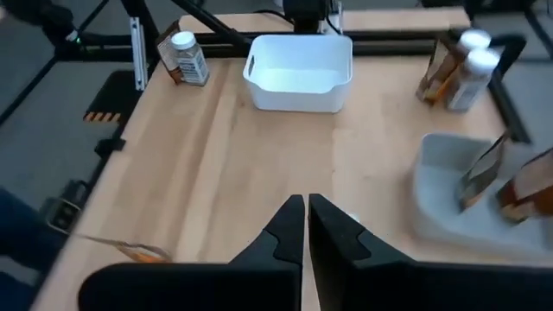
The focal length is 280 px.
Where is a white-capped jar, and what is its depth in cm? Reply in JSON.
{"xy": [191, 60], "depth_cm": 55.9}
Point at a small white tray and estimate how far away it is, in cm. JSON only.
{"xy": [455, 154], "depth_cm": 42.3}
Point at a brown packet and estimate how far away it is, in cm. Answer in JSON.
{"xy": [168, 53], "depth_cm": 55.6}
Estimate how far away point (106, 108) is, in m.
1.74
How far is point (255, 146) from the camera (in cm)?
51.5
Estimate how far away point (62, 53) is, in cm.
69.5
